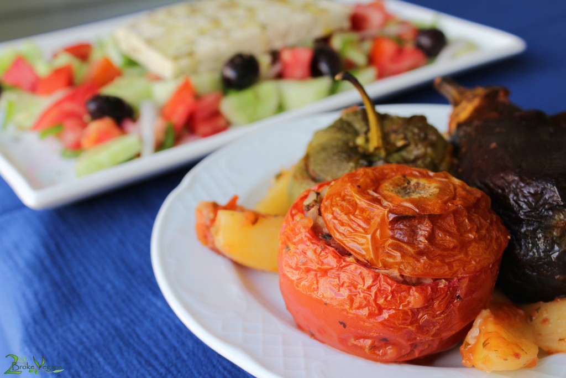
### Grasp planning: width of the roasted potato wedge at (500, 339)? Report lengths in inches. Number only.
1

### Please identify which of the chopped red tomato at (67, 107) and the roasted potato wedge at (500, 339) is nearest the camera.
roasted potato wedge

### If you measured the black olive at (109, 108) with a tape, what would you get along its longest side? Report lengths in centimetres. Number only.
3

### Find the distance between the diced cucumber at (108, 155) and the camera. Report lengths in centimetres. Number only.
44

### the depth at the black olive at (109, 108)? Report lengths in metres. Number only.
0.47

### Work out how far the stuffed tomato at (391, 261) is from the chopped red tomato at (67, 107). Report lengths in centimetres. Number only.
27

